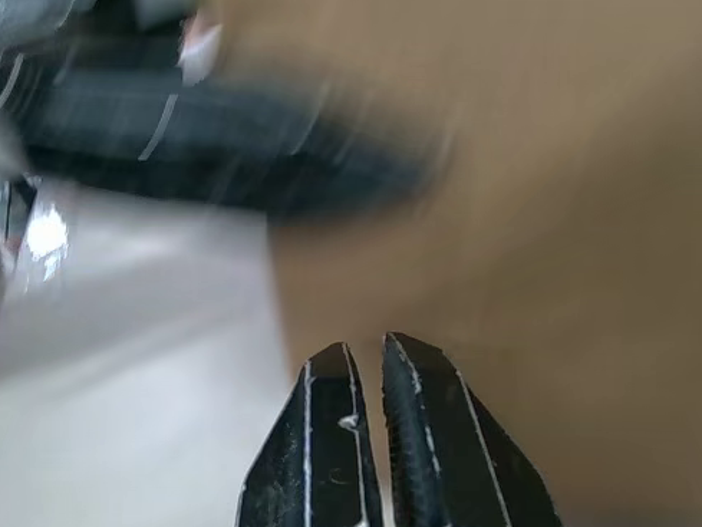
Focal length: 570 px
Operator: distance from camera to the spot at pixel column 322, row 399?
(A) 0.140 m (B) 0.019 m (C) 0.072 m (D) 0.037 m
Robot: C
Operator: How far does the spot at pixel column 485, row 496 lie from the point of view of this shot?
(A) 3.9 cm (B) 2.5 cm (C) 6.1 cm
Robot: C
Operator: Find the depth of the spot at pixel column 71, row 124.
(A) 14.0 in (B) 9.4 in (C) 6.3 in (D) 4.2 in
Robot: D
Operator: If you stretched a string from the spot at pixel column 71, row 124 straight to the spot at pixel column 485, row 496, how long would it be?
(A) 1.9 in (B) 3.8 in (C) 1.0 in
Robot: B
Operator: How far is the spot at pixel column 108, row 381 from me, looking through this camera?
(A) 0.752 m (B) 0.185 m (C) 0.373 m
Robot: B
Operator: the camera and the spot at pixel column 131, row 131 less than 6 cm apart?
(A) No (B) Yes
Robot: A
